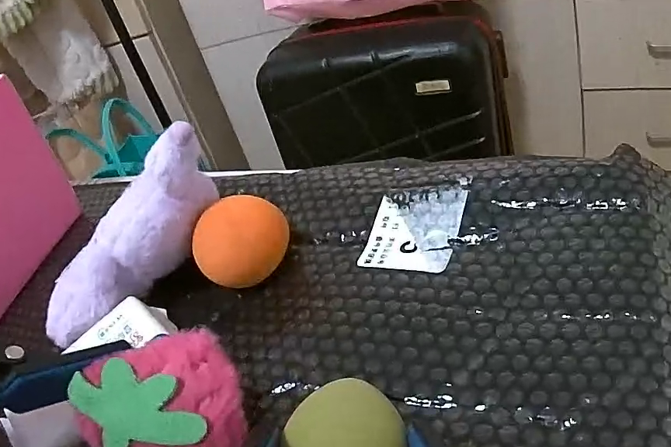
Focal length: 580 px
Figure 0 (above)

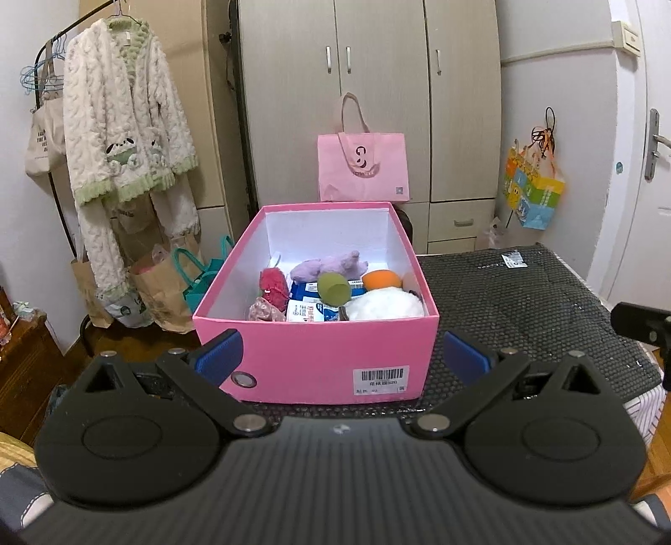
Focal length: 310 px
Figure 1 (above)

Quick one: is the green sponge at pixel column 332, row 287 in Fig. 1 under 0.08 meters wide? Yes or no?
Yes.
